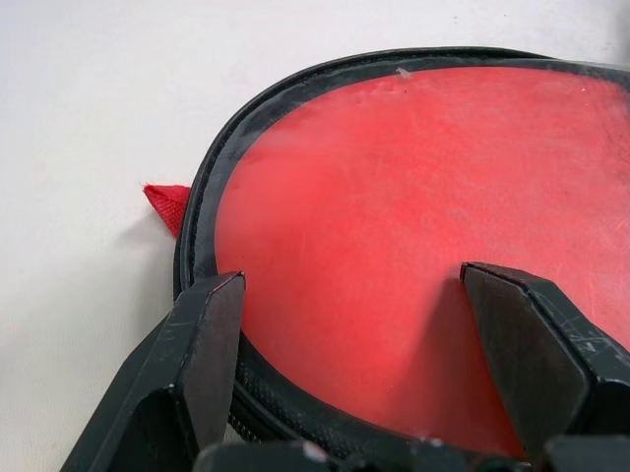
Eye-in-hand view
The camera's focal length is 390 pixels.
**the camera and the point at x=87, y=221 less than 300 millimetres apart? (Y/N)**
Y.

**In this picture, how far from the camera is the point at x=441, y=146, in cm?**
Approximately 13.8 centimetres.

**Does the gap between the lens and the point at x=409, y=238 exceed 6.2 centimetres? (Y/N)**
Y.

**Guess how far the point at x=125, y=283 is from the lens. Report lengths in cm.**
Approximately 13.5 centimetres.

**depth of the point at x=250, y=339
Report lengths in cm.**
Estimated at 10.1 centimetres.

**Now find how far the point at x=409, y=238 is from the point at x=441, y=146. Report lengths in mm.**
Around 43 millimetres.

